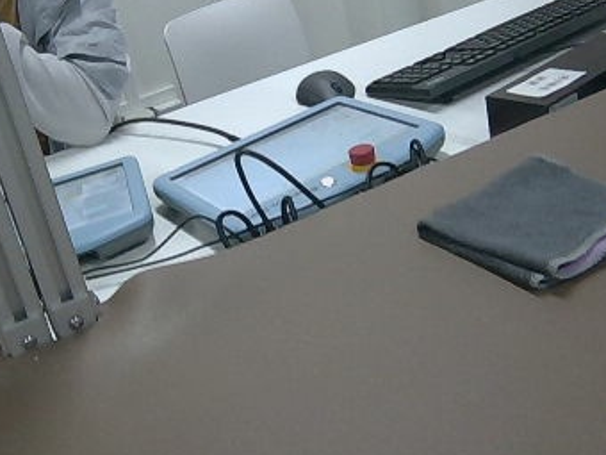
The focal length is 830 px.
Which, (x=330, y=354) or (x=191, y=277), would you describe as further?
(x=191, y=277)

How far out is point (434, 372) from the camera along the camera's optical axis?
0.469 meters

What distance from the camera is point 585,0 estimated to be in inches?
50.32

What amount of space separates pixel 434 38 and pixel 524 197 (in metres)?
0.821

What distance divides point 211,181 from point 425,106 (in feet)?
1.053

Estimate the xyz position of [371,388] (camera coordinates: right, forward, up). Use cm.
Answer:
(3.7, 46.6, -8.7)

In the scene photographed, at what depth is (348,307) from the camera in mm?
538

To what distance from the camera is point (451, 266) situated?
21.94 inches

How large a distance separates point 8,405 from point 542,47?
3.034 feet

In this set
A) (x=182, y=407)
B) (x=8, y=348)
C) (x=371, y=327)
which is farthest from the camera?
(x=8, y=348)

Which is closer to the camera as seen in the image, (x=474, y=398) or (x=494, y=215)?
(x=474, y=398)

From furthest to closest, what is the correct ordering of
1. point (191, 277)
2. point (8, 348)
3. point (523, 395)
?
point (191, 277), point (8, 348), point (523, 395)

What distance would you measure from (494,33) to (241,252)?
2.497ft

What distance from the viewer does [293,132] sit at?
1025 millimetres

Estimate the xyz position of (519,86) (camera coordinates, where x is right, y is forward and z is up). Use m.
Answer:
(0.238, 0.915, 0.155)

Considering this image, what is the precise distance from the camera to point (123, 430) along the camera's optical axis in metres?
0.472

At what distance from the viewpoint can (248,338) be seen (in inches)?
20.77

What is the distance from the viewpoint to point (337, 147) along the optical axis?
958 millimetres

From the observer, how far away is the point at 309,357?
49.8 cm

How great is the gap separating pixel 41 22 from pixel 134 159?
1.160 feet

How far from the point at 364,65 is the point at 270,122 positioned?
0.236 meters

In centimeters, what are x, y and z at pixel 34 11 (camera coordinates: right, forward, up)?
(-41.7, 124.5, 33.5)

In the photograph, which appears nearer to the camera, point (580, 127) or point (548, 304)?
point (548, 304)
